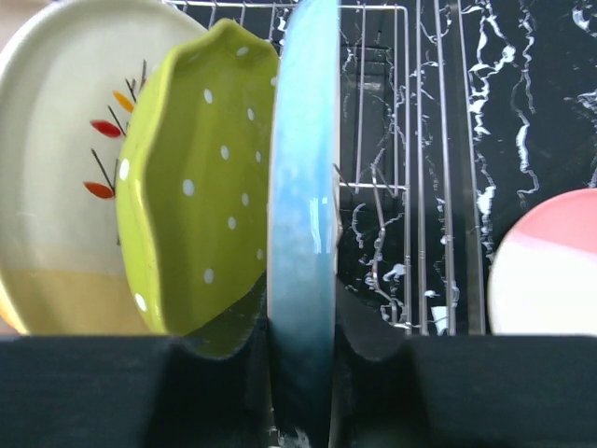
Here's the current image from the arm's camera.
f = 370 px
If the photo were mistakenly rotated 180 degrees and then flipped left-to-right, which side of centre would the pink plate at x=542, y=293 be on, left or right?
right
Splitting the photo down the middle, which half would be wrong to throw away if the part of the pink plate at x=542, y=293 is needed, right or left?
right
